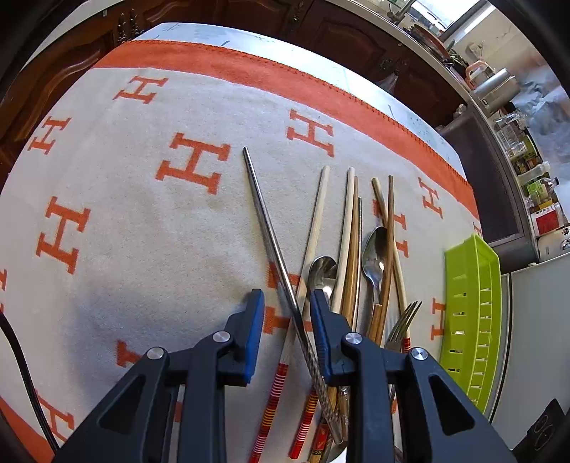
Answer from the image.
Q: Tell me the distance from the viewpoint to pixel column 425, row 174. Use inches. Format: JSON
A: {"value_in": 9.5}
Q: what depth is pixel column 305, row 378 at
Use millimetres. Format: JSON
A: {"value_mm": 123}
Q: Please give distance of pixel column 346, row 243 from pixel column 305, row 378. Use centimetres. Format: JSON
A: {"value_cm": 10.0}
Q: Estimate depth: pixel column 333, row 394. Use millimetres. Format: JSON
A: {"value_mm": 121}
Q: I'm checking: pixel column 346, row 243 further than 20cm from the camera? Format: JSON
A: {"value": false}
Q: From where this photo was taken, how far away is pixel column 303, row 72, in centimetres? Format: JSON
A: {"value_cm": 21.6}
